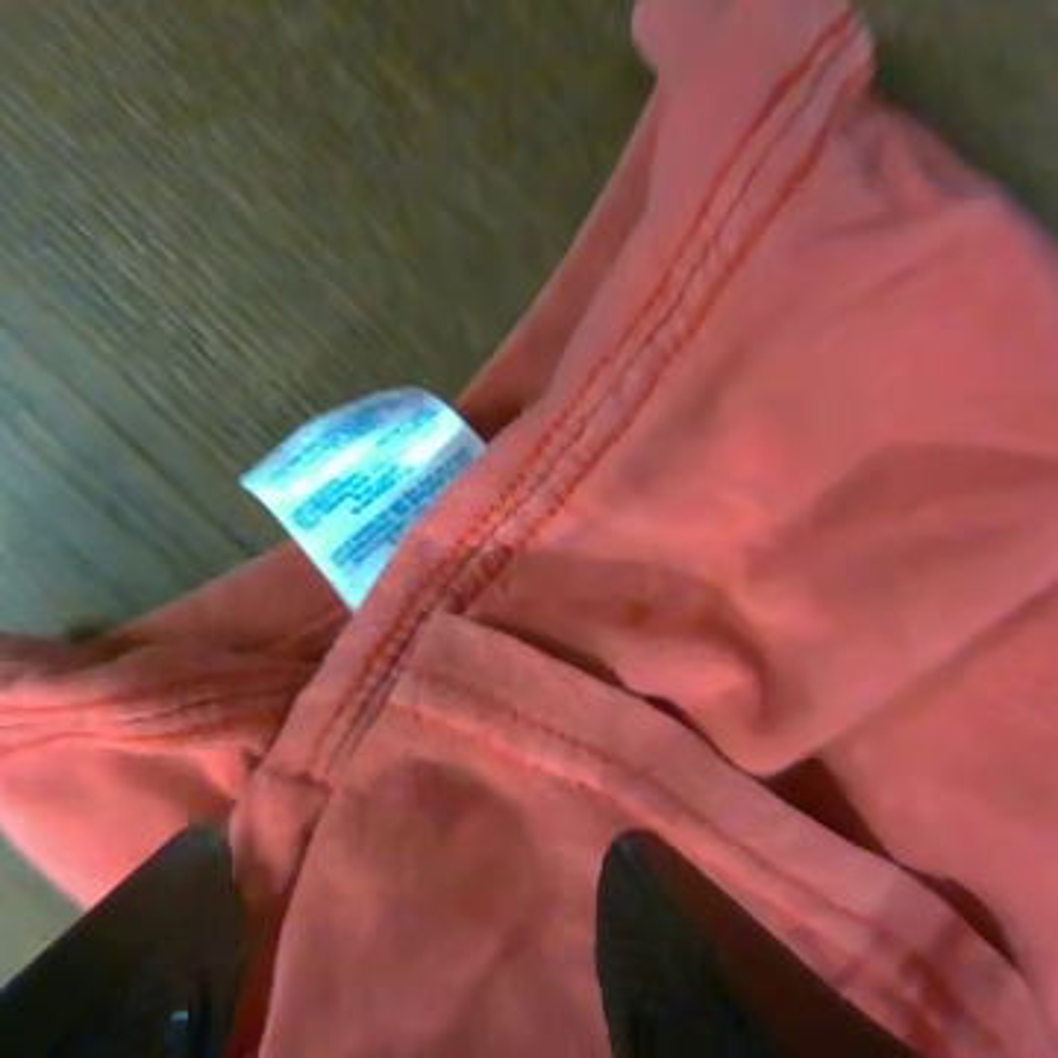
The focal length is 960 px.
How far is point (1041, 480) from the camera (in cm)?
10.9
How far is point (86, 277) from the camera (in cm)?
16.1
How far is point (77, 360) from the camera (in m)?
0.162
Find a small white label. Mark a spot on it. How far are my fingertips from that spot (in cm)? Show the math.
Where the fingertips would meet: at (412, 876), depth ≈ 9.5 cm
Small white label: at (360, 483), depth ≈ 14.8 cm
Forward = object depth - fingertip depth = 14.8 - 9.5 = 5.3 cm
Right of the fingertips ≈ -0.8 cm
Down from the fingertips ≈ -4.1 cm
Distance = √(forward² + right² + down²) = √(5.3² + (-0.8)² + (-4.1)²) = 6.7 cm
